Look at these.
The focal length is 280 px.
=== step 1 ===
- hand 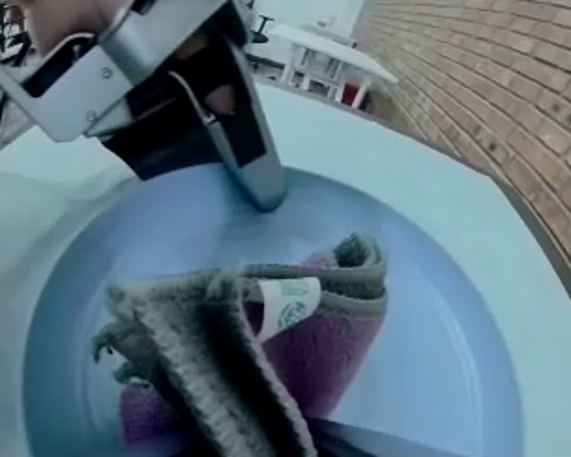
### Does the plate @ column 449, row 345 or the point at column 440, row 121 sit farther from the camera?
the point at column 440, row 121

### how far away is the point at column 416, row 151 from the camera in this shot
450 millimetres

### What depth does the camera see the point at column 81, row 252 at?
114 millimetres

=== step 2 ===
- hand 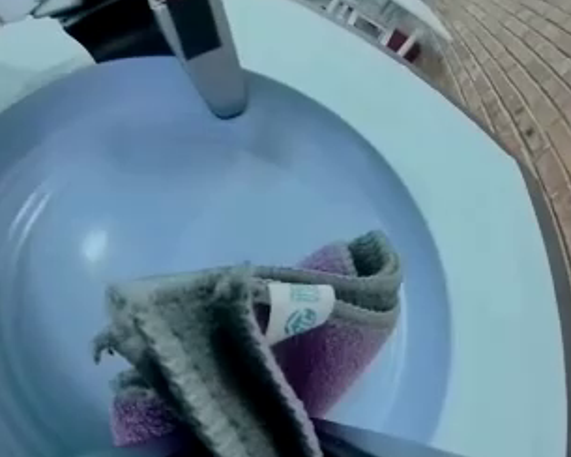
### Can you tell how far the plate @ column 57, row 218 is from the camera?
114 millimetres

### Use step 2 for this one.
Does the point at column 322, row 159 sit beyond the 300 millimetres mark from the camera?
no

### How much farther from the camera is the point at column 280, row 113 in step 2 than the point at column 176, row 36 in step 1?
76 millimetres

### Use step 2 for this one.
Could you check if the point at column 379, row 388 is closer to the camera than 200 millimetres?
yes

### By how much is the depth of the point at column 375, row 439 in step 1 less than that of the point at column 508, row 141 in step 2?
562 millimetres

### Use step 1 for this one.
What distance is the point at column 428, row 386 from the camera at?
137 millimetres

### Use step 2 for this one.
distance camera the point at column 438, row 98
406 millimetres

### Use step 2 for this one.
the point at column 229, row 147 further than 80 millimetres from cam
yes

